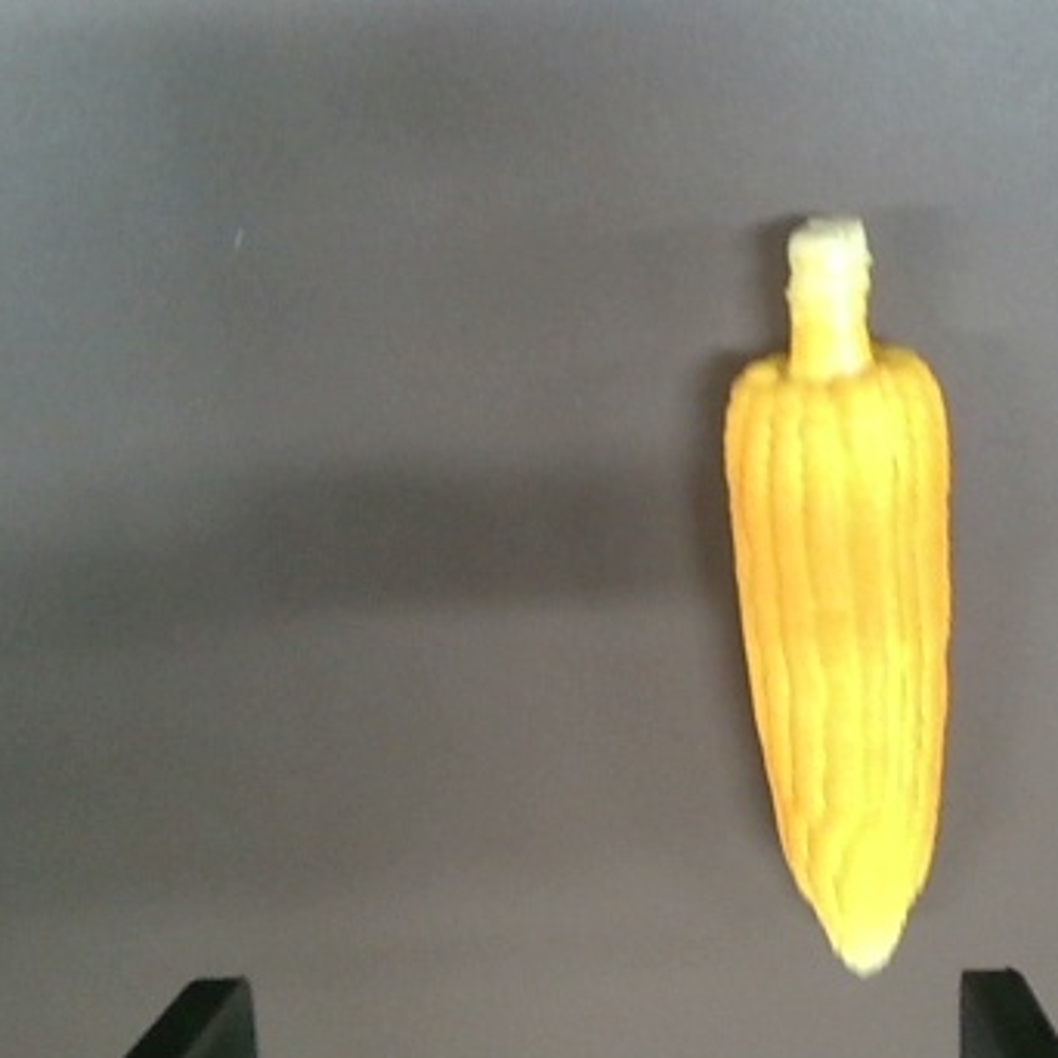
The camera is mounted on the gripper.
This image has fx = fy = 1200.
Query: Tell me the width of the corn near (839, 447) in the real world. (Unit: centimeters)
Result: 5.0 cm
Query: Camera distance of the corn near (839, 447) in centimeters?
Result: 26.3 cm
